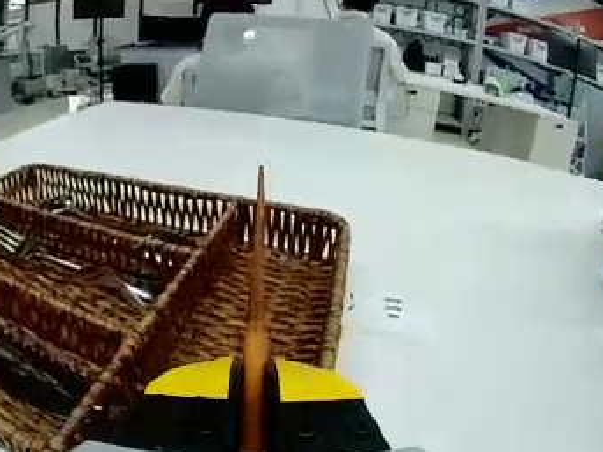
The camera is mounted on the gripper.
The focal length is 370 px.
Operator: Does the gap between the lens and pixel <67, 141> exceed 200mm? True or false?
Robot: True
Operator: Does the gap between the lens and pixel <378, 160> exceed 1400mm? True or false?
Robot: False
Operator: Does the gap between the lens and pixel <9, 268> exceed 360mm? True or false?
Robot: False
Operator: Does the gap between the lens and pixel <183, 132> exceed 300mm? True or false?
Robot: True
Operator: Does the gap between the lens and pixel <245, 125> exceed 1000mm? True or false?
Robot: False
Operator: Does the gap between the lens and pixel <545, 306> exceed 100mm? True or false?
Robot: True
